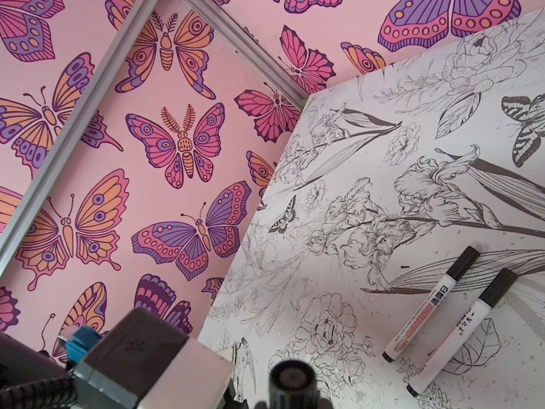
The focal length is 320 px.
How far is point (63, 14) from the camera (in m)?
0.579
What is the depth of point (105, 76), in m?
0.604
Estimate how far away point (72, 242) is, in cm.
63.8
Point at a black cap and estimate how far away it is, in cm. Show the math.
Location: (502, 283)
Edge pixels: (485, 302), (511, 271)
Size in the image = √((511 − 485)² + (302 − 271)²) = 40 px
Physical size ≈ 3.4 cm
Distance from the camera = focal length × physical size / size in the image = 320 × 3.4 / 40 = 27.2 cm
